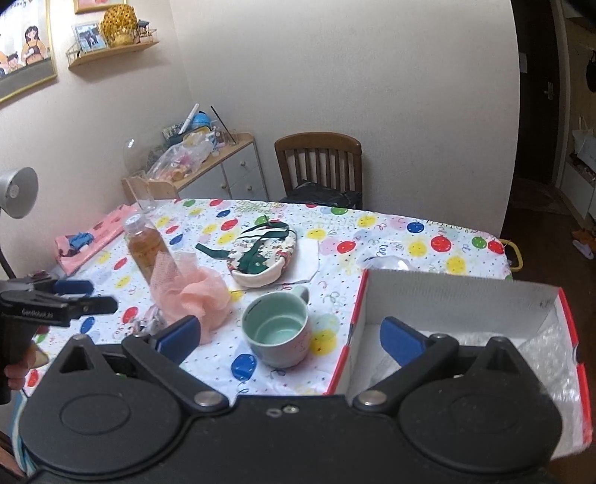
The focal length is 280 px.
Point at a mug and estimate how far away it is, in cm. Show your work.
Location: (276, 326)
Edges: (274, 292), (278, 367)
Span in pixels = √((278 − 274)² + (367 − 292)²) = 75 px
Physical span ≈ 10.0 cm
Depth = focal length × physical span ÷ span in pixels = 280 × 10.0 ÷ 75 = 37.3 cm
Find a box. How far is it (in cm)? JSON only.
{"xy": [460, 306], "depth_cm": 30.2}
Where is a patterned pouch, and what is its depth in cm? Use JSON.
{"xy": [261, 251], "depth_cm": 51.9}
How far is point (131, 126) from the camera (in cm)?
99.5
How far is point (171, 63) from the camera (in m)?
1.090
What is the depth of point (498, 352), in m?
0.071
